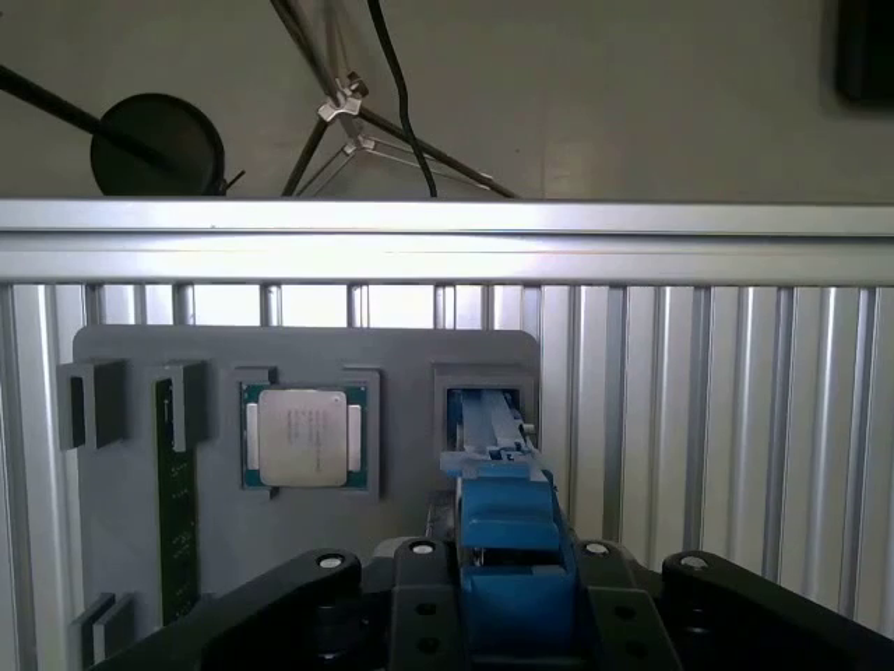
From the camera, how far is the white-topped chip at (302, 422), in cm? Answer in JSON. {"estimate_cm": 23.5}
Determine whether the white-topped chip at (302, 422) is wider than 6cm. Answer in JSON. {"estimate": false}
